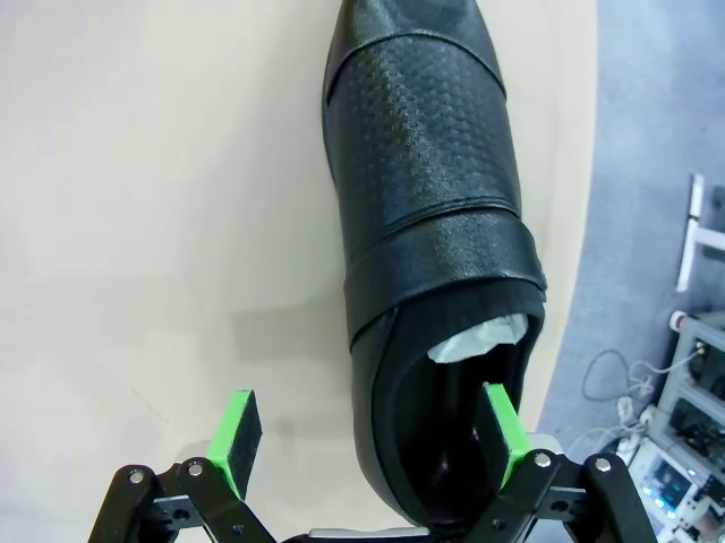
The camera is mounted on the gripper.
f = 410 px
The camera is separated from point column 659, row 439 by 57.0 in.
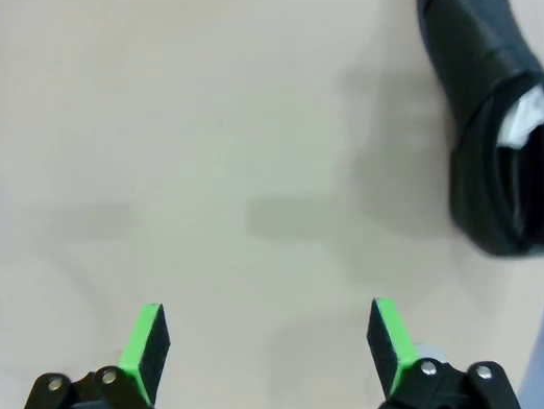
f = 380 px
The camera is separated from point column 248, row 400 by 13.8 in.
